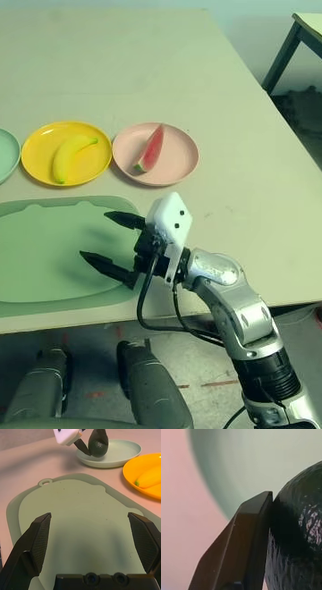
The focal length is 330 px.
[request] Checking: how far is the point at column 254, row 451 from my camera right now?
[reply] 8 inches
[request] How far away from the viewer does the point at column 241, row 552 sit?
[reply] 4 inches
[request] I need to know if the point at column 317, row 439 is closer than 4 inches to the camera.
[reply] nope
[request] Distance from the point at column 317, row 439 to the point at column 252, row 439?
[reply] 2 inches
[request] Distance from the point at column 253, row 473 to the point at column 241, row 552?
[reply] 5 inches
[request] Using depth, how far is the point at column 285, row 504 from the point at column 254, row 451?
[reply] 3 inches
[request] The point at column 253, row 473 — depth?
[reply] 8 inches
